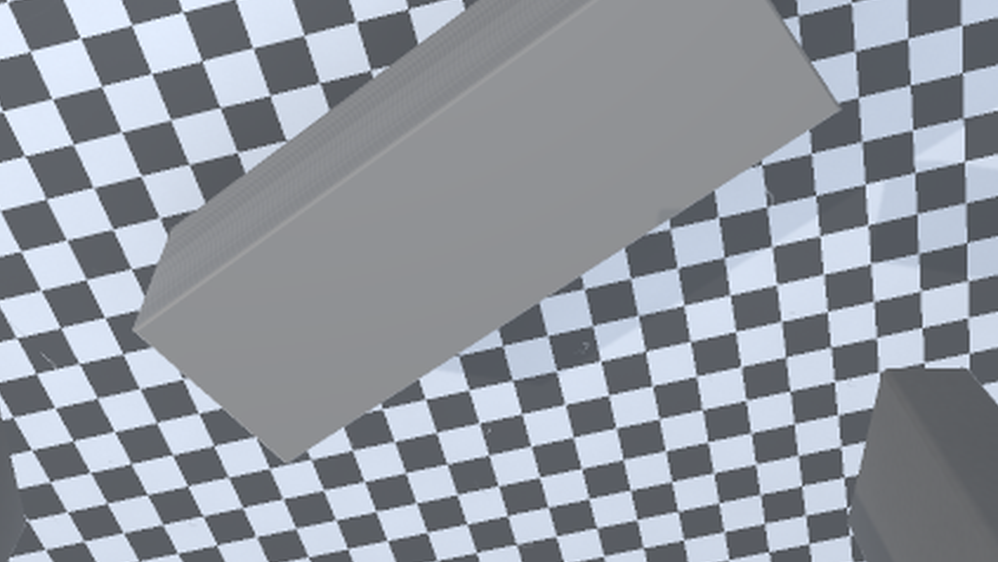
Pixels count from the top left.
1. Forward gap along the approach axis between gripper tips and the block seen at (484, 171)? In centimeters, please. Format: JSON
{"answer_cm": 6.5}
